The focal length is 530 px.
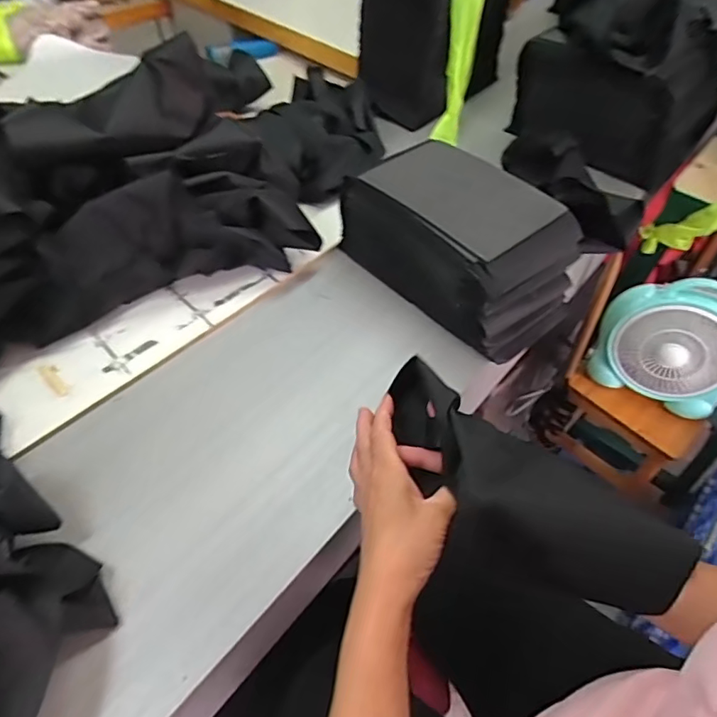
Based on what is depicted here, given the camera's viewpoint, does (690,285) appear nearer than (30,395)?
No

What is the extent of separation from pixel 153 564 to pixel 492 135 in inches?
36.21

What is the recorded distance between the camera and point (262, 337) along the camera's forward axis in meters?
0.673

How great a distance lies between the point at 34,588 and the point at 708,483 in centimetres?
131.0

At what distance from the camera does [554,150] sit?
2.795 feet

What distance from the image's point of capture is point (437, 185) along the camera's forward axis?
62.1 cm

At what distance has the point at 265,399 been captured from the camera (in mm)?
644

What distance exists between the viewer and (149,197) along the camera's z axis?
0.588 meters

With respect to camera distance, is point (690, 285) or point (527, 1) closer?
point (690, 285)

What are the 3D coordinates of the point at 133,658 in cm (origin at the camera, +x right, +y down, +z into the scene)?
(-19.2, 25.6, 44.8)

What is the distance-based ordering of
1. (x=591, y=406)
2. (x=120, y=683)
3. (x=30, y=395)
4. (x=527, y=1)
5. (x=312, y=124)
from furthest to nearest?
(x=527, y=1) → (x=591, y=406) → (x=312, y=124) → (x=30, y=395) → (x=120, y=683)

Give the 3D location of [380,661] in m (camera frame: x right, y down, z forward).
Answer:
(0.014, 0.194, 0.336)

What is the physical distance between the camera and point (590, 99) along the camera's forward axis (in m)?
0.836

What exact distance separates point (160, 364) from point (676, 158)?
91.3 centimetres

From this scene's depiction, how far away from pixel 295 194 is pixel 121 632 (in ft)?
1.874

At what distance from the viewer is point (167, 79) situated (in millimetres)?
653

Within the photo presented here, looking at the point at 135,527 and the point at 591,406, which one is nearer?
the point at 135,527

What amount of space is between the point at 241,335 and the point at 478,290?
11.82 inches

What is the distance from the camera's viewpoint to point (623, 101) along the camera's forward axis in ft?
2.647

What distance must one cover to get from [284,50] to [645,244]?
86.6 centimetres

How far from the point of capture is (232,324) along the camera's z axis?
675 mm

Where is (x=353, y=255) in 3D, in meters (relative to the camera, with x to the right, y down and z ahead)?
(-0.008, -0.149, 0.759)

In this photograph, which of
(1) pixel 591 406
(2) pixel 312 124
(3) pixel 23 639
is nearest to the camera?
(3) pixel 23 639
